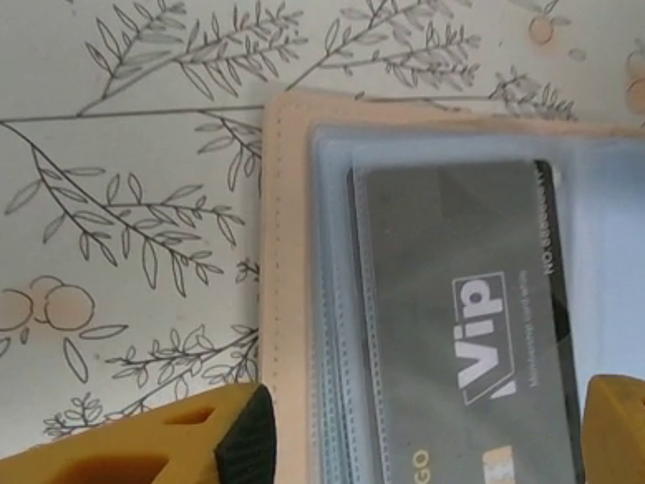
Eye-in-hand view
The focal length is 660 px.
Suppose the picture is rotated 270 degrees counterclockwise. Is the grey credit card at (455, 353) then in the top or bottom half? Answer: bottom
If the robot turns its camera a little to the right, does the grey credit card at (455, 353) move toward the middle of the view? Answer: yes
